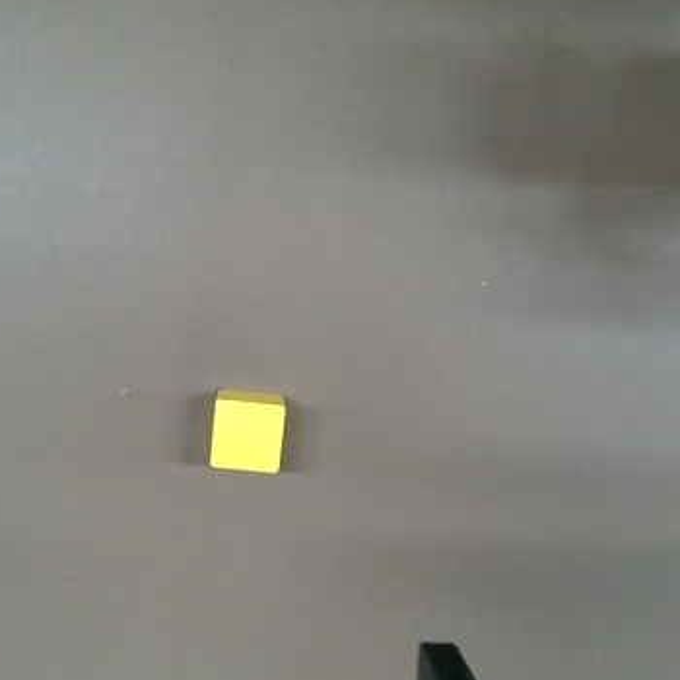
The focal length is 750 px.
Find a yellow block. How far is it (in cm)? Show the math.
Location: (249, 432)
Edge pixels: (210, 428), (286, 435)
Apparent span = √((286 - 210)² + (435 - 428)²) = 76 px
Physical span ≈ 5.4 cm
Distance = focal length · physical span / apparent span = 750 · 5.4 / 76 = 53.3 cm
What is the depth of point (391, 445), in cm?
58.5
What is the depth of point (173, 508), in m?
0.59
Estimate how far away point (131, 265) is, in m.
0.57
